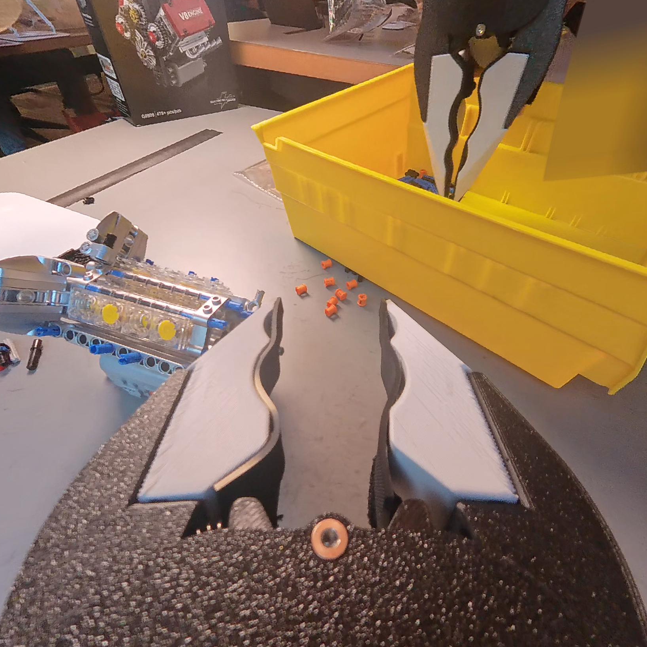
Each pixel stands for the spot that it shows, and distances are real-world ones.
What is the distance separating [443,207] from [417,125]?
0.259 m

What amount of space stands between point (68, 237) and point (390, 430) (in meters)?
0.369

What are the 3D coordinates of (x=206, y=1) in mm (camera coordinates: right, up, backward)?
(-173, 482, -509)

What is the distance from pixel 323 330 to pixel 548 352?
0.149 meters

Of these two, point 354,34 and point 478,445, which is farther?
point 354,34

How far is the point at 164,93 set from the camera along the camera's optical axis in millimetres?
538

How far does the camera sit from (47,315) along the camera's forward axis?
0.167m

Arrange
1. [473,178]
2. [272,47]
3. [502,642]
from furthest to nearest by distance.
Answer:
1. [272,47]
2. [473,178]
3. [502,642]

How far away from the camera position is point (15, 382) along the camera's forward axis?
21.1cm

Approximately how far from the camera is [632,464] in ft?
0.583

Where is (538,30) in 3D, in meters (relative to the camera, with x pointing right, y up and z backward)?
(0.134, 0.182, -0.201)

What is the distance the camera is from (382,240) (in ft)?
0.758

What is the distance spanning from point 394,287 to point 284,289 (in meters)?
0.093

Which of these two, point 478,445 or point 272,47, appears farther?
point 272,47

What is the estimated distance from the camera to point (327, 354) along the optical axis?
23.2cm

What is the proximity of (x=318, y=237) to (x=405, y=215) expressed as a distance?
11.3cm

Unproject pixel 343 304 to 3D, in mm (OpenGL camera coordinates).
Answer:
(18, 15, -268)

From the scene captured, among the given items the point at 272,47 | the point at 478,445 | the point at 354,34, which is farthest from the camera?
the point at 354,34

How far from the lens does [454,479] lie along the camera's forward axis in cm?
6.3

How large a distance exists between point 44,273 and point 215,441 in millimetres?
152

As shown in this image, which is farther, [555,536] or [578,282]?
[578,282]

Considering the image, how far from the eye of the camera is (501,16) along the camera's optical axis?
0.205 meters

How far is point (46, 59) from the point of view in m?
1.489
